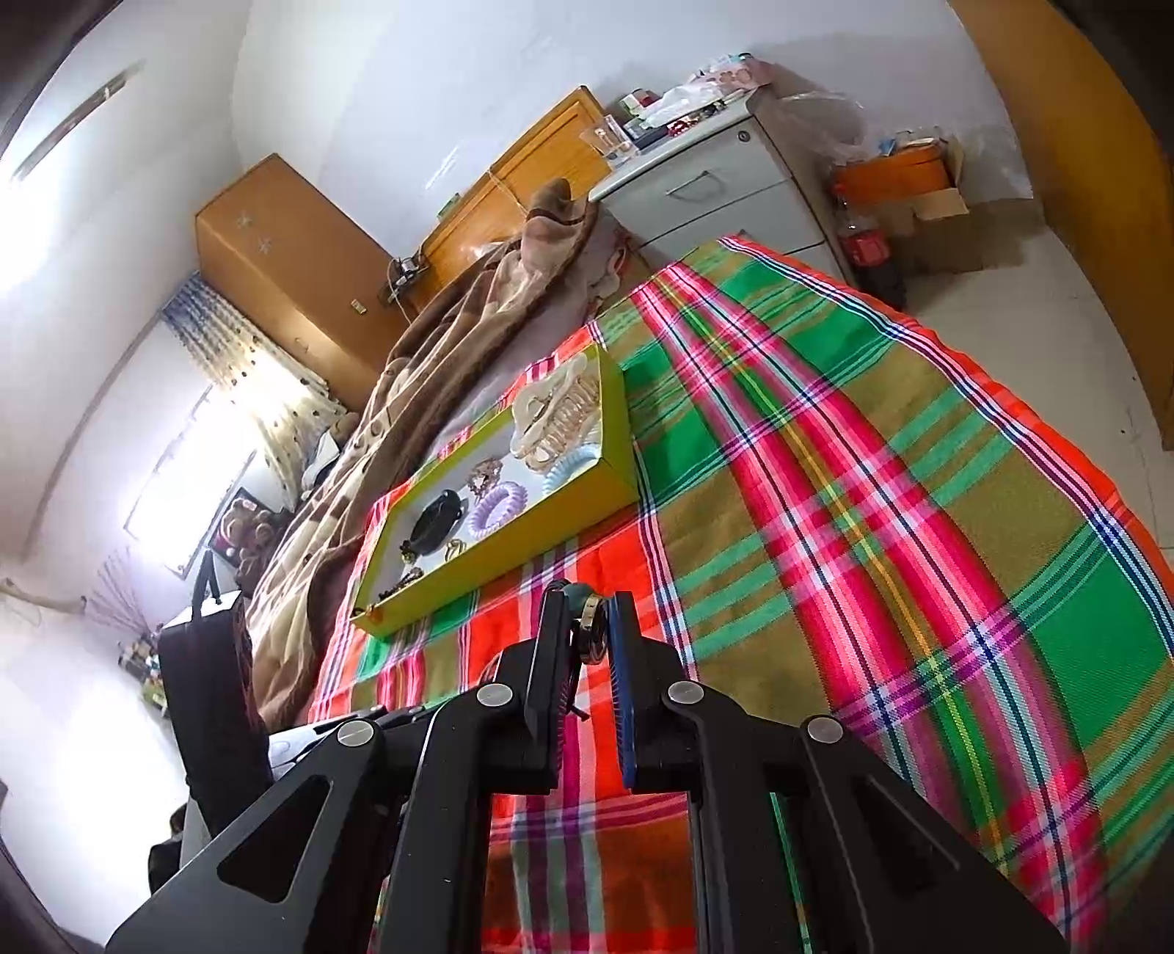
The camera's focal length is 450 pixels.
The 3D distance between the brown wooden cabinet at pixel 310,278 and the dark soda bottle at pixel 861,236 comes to 2.233 m.
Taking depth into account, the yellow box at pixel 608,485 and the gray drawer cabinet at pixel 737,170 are 0.766 m apart.
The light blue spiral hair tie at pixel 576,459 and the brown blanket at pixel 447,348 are 1.014 m apart.
